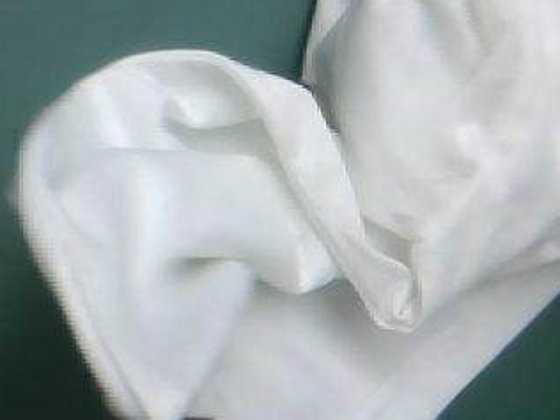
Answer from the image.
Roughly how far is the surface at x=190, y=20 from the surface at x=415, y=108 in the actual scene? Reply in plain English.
I'd say 9.7cm.

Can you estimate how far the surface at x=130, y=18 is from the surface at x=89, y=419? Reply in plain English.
That's roughly 14.1cm.

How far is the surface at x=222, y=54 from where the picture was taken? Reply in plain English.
Approximately 31.9cm.

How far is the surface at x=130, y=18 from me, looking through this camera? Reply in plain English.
Around 31.0cm.

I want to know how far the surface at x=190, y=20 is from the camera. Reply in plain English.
Estimated at 31.7cm.

